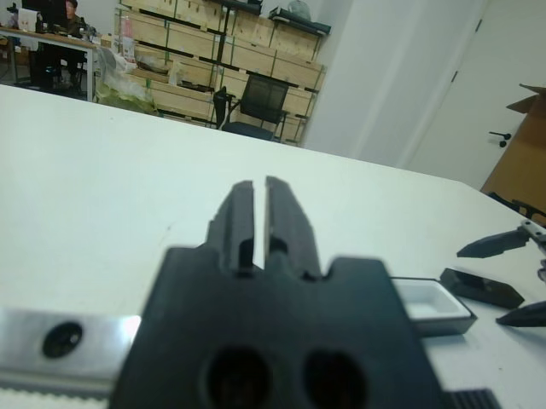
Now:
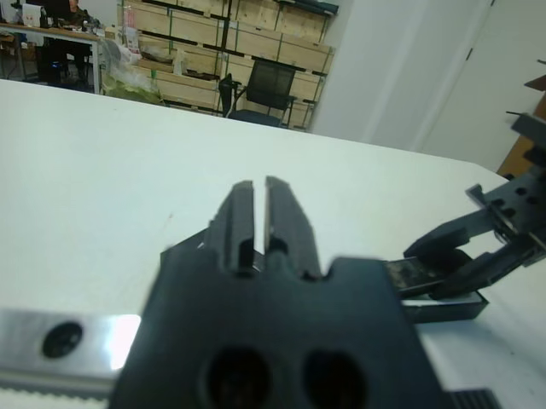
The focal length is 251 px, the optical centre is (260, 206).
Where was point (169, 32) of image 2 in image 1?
[165, 44]
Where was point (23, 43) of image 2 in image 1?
[17, 47]
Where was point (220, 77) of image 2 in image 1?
[215, 90]
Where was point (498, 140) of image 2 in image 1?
[482, 159]
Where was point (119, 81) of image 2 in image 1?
[113, 89]
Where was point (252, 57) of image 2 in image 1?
[247, 71]
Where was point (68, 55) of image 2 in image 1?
[62, 61]
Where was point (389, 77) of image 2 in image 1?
[378, 96]
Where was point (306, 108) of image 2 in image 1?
[298, 123]
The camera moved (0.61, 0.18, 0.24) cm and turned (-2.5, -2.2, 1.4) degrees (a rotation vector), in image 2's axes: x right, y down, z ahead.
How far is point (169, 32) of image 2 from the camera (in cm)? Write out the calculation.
Same point in image 1: (165, 44)
Lens distortion: small
Without the rotation = (165, 44) rotated by (2.5, 2.2, -1.4) degrees = (169, 33)
Shift in y = 33 − 32 = 1 px, too small to triangulate
Depth by eye ≈ 263.1 cm
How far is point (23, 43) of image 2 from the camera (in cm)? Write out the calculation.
Same point in image 1: (17, 47)
Lens distortion: too large to triangulate
Depth by eye ≈ 273.6 cm
